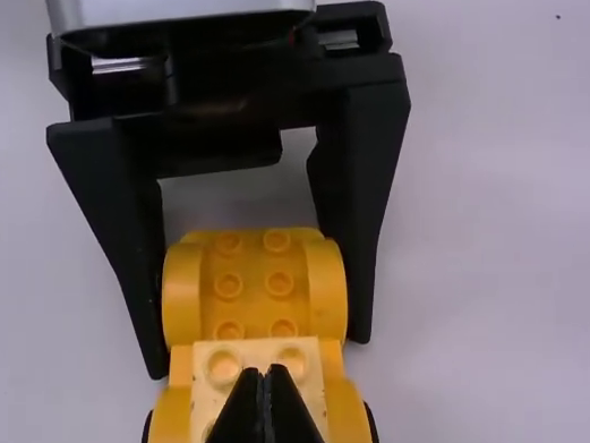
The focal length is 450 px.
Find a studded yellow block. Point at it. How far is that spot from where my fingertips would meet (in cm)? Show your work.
Where the fingertips would meet: at (266, 391), depth ~ 9.5 cm
Studded yellow block: at (273, 282), depth ~ 14.1 cm
Ahead = object depth - fingertip depth = 14.1 - 9.5 = 4.6 cm
Right of the fingertips ~ 0.3 cm
Down from the fingertips ~ -1.8 cm
Distance = sqrt(ahead**2 + right**2 + down**2) = sqrt(4.6**2 + 0.3**2 + (-1.8)**2) = 4.9 cm
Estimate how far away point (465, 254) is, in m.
0.174
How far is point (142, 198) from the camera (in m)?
0.126
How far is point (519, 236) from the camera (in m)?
0.179
